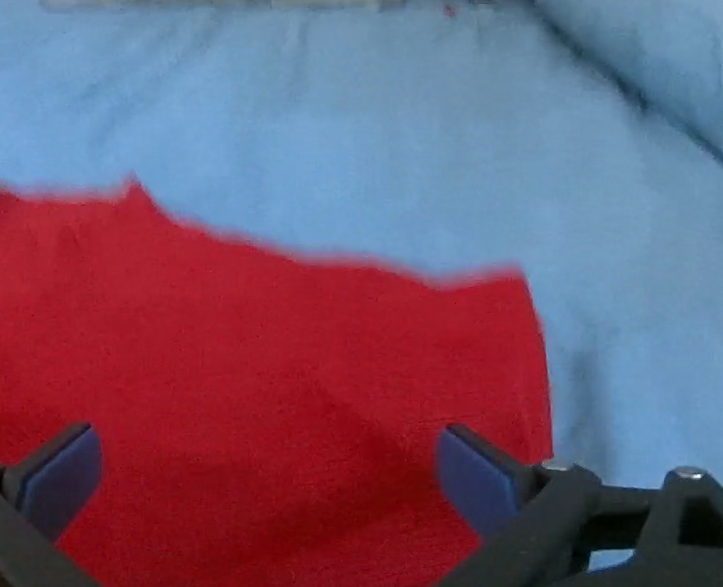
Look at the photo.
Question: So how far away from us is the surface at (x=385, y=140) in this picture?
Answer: approx. 0.346 meters

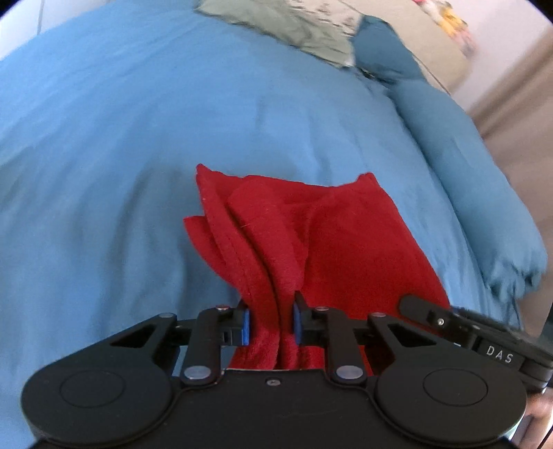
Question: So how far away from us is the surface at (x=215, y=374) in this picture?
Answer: approx. 0.061 meters

